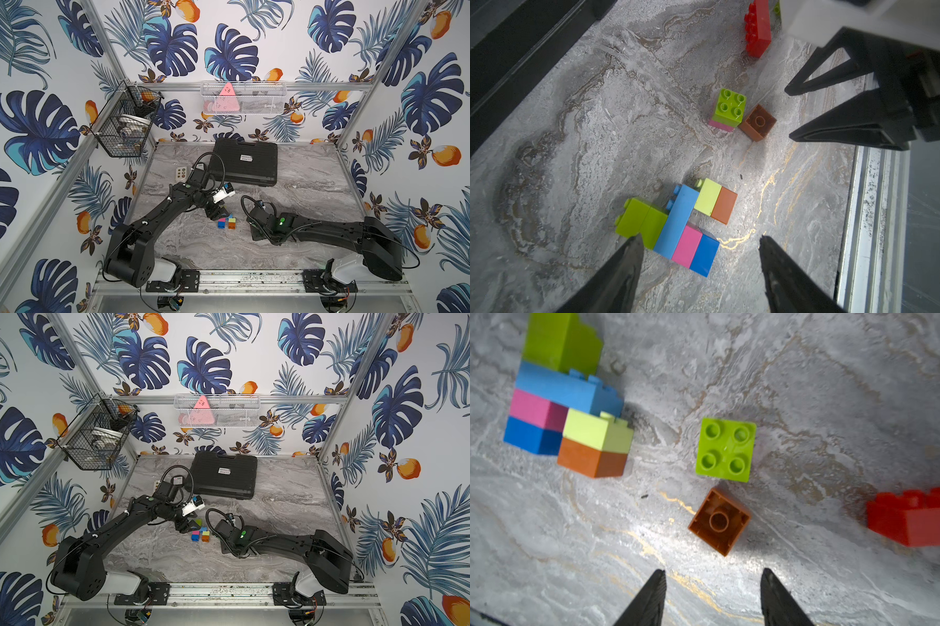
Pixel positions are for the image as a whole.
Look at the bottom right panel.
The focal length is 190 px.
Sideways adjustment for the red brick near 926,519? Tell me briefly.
11.5 cm right.
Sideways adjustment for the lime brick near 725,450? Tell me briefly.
0.5 cm right.
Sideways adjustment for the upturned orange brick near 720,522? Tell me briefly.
0.3 cm right.
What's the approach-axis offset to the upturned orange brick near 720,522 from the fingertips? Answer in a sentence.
The upturned orange brick near 720,522 is 4.0 cm ahead.
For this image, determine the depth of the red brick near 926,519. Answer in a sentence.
The depth is 10.1 cm.
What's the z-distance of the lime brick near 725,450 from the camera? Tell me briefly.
Roughly 10.5 cm.
